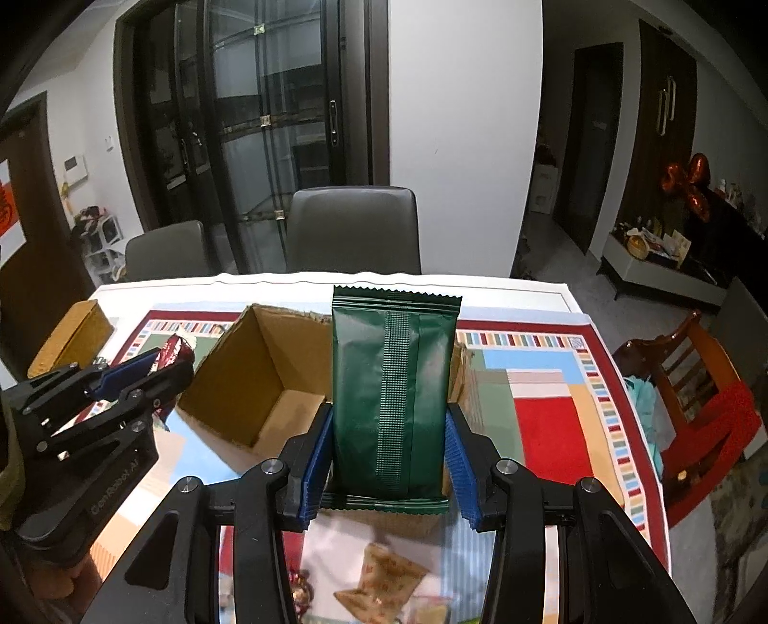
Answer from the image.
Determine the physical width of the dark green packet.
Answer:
1.7 inches
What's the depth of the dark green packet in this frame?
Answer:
4.6 inches
